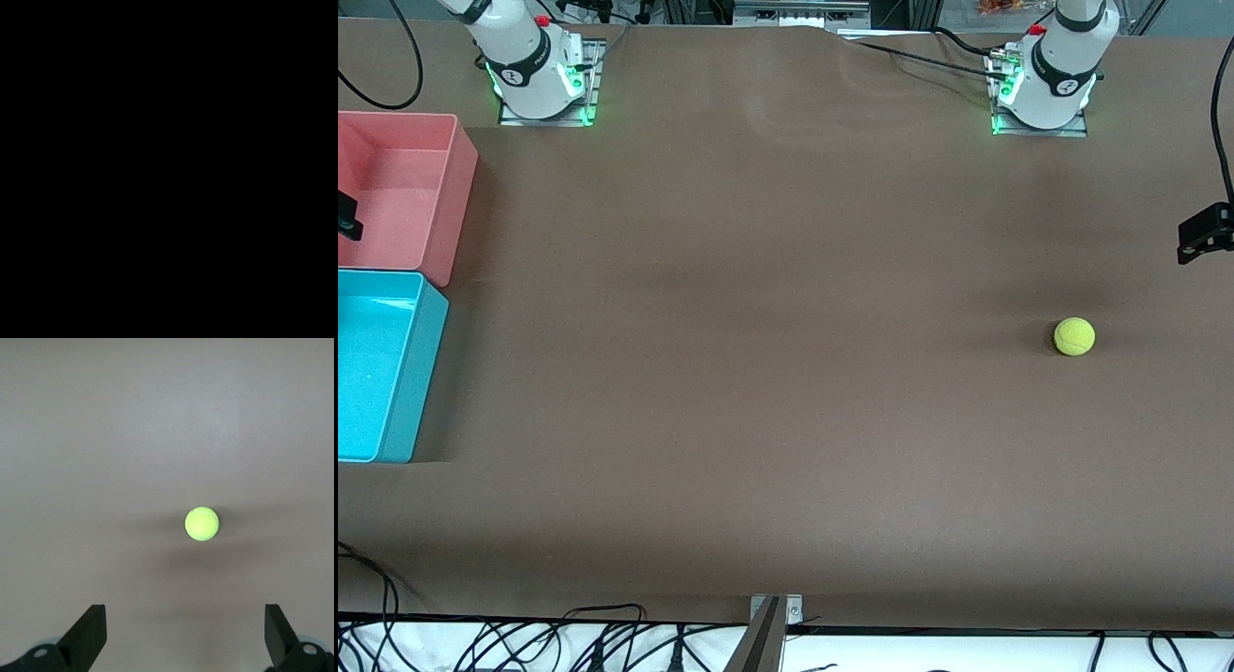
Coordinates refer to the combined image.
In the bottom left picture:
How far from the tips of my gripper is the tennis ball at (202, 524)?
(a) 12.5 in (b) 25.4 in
(a)
